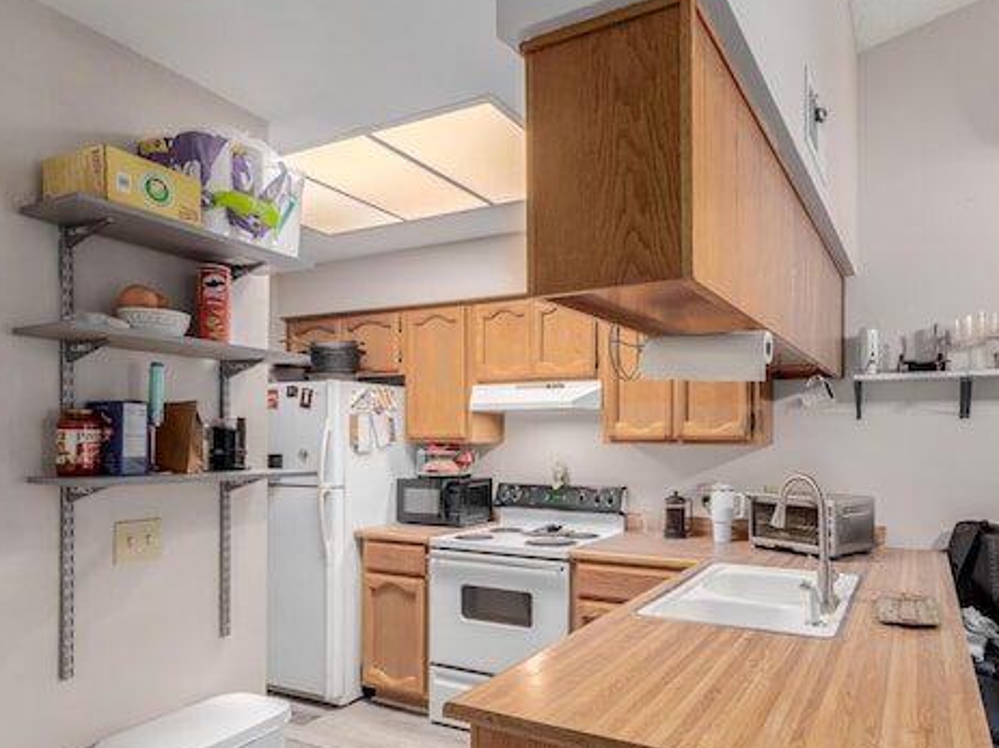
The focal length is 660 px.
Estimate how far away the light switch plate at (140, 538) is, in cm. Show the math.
Edge pixels: (112, 541), (161, 541)
Actual size: about 13.5 cm
Size in the image = 161 - 112 = 49 px
Distance = focal length * actual size / size in the image = 660 * 13.5 / 49 = 181.8 cm
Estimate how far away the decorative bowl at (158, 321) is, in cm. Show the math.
Edge pixels: (117, 314), (190, 325)
Actual size: about 18.8 cm
Size in the image = sqrt((190 - 117)^2 + (325 - 314)^2) = 74 px
Distance = focal length * actual size / size in the image = 660 * 18.8 / 74 = 167.7 cm
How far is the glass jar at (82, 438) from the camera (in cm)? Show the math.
Edge pixels: (79, 408), (79, 476)
Actual size: about 16.4 cm
Size in the image = 476 - 408 = 68 px
Distance = focal length * actual size / size in the image = 660 * 16.4 / 68 = 159.2 cm
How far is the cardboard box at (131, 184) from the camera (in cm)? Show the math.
Edge pixels: (39, 166), (202, 195)
Actual size: about 40.2 cm
Size in the image = sqrt((202 - 39)^2 + (195 - 166)^2) = 166 px
Distance = focal length * actual size / size in the image = 660 * 40.2 / 166 = 159.8 cm
